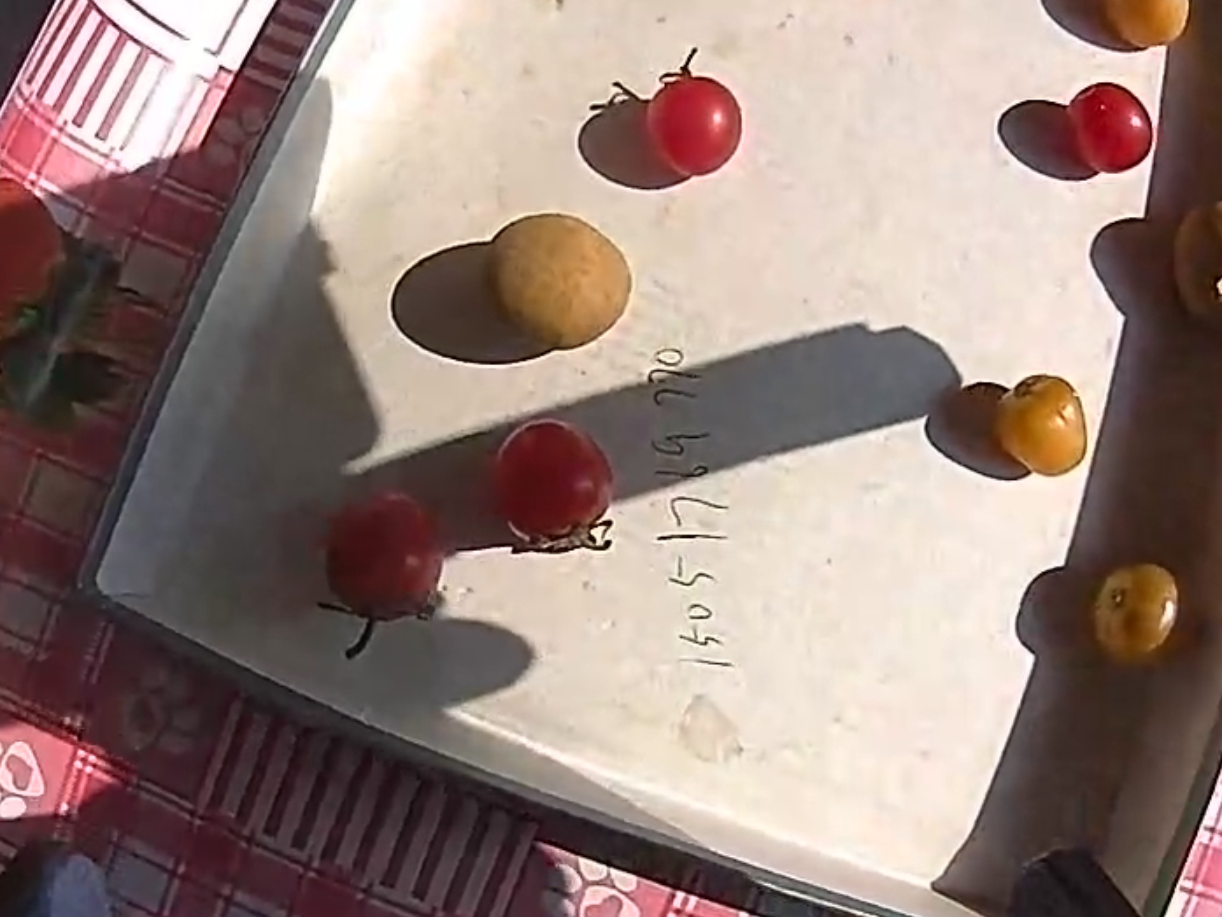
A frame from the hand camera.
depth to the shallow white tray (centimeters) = 21.1
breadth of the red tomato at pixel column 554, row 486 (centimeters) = 2.2
